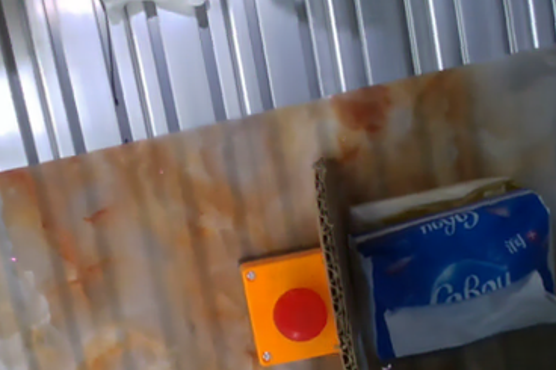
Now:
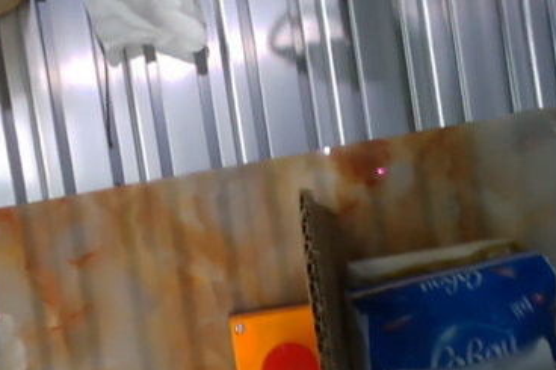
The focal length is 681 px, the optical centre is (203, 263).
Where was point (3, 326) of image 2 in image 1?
[26, 283]
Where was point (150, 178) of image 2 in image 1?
[157, 134]
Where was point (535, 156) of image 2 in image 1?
[530, 94]
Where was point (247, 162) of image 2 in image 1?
[250, 112]
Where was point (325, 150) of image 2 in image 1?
[327, 98]
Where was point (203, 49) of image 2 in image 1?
[204, 3]
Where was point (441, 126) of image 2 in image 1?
[440, 69]
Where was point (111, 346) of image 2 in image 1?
[128, 296]
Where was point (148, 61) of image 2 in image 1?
[149, 15]
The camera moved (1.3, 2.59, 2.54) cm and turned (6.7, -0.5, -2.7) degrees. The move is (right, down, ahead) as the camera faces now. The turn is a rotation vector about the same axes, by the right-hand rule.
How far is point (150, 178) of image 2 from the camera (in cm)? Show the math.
Match in image 1: (157, 134)
Lens distortion: small
Corrected for the turn = (157, 134) rotated by (-6.7, 0.5, 2.7) degrees = (168, 213)
Shift in y = 213 − 178 = 35 px
Pixels from centre = 213 − 263 = -50 px
Depth = (focal length × move down − pixels from centre × move ahead) ÷ shift = (681 × 2.59 − (-50) × 2.54) ÷ 35 = (1763.79 − (-127)) ÷ 35 = 1890.79 ÷ 35 = 54.0 cm
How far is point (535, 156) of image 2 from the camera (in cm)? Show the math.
Match in image 1: (530, 94)
Lens distortion: small
Corrected for the turn = (530, 94) rotated by (-6.7, 0.5, 2.7) degrees = (536, 191)
Shift in y = 191 − 156 = 35 px
Pixels from centre = 191 − 263 = -72 px
Depth = (focal length × move down − pixels from centre × move ahead) ÷ shift = (681 × 2.59 − (-72) × 2.54) ÷ 35 = (1763.79 − (-182.88)) ÷ 35 = 1946.67 ÷ 35 = 55.6 cm
